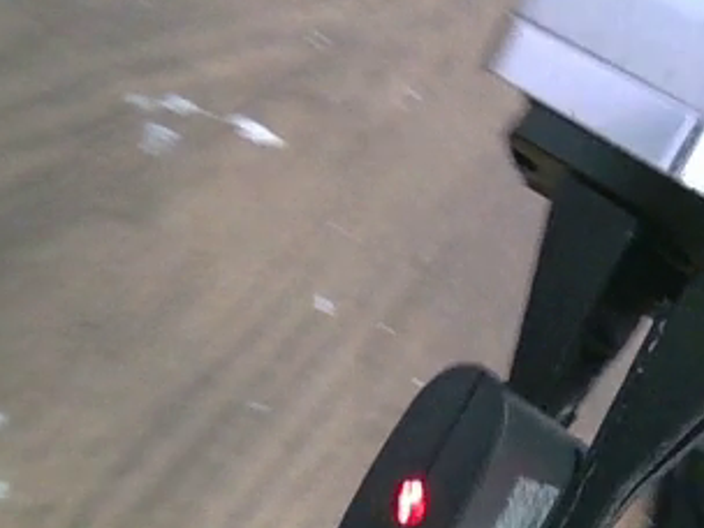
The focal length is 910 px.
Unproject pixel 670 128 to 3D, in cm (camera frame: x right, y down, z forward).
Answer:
(4.5, -1.9, 12.3)

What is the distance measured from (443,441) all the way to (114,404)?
0.567 ft

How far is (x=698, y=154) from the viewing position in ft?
0.399

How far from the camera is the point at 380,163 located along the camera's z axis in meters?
0.420

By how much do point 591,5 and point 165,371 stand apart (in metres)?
0.197

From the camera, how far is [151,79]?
33.2 cm

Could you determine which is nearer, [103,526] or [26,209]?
[103,526]

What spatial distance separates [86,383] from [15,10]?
0.388 feet

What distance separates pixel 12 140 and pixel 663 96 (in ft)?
0.691

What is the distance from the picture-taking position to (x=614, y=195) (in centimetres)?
17.9

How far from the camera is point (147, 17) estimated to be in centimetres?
34.1

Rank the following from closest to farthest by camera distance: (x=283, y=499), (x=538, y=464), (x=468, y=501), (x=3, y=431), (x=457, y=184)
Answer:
(x=468, y=501), (x=538, y=464), (x=3, y=431), (x=283, y=499), (x=457, y=184)

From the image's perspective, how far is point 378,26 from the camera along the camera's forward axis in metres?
0.464

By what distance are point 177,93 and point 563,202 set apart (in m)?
0.191

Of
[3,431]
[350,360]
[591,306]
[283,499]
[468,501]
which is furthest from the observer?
[350,360]

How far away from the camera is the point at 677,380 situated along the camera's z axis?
0.166 metres

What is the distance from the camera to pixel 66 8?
31.4cm

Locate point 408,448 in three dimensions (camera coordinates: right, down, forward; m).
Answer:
(0.008, 0.024, 0.120)

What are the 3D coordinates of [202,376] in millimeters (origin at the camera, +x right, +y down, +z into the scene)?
(-46, 36, 298)

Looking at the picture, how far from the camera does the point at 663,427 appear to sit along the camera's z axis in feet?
0.549

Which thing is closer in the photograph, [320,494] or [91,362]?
[91,362]

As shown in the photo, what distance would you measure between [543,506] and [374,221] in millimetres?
249

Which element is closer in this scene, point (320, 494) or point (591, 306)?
point (591, 306)
